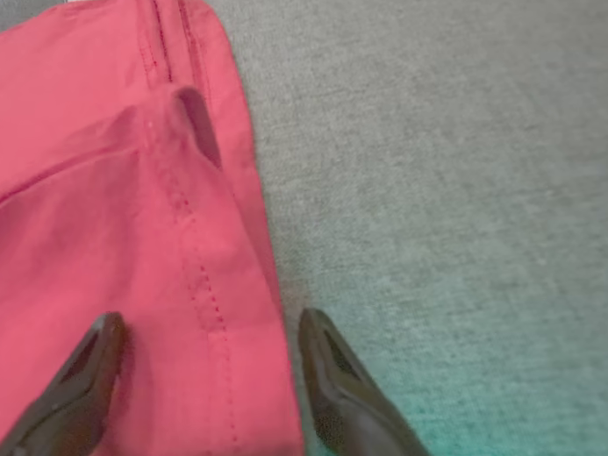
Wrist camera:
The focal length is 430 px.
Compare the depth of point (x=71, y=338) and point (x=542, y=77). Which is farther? Point (x=542, y=77).
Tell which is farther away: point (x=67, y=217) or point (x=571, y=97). Point (x=571, y=97).
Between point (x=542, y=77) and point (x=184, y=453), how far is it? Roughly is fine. 14 cm.
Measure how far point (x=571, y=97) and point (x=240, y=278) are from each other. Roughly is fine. 10 cm.
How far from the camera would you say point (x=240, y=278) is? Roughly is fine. 9 cm.
